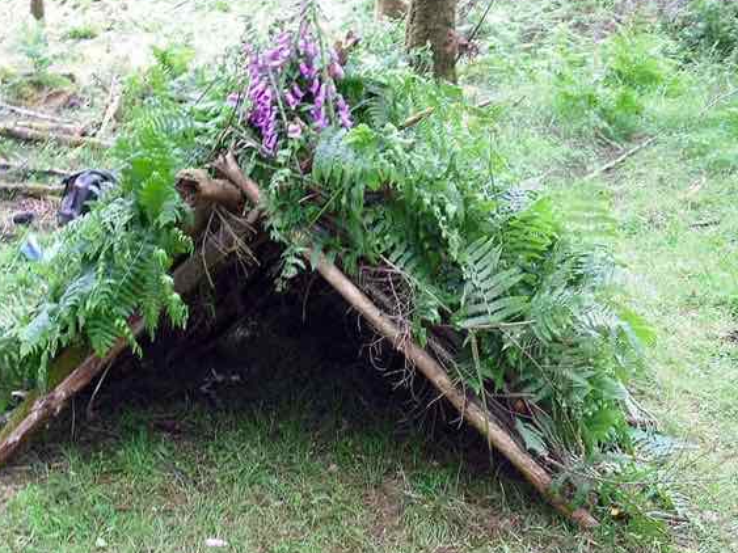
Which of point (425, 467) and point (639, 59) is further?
point (639, 59)

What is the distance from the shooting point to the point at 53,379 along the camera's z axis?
3.95 m

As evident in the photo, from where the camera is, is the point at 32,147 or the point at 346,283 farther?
the point at 32,147

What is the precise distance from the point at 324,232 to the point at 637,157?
5158 mm

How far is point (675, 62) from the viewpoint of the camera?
9.75 meters

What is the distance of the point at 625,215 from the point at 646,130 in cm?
188

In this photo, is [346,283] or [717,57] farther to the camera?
[717,57]

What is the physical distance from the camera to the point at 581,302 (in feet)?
12.8

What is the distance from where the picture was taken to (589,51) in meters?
9.91

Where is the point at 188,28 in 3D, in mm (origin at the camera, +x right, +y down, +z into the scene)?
(-2207, -3032, 11193)

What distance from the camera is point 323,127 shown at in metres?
3.91

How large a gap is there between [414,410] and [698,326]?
7.33 feet

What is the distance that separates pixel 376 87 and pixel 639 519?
7.13ft

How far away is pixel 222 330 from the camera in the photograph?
477 cm

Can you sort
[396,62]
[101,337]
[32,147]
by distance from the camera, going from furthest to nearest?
[32,147], [396,62], [101,337]

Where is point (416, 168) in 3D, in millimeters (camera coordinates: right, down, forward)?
(193, -445, 3820)

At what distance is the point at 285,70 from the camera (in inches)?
158

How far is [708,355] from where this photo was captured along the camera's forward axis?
541 centimetres

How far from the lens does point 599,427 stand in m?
3.89

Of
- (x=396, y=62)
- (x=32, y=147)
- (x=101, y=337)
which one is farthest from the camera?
(x=32, y=147)

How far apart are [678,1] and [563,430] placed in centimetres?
849

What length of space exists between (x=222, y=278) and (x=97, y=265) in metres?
0.86

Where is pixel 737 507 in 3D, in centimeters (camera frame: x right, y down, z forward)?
(161, 101, 414)
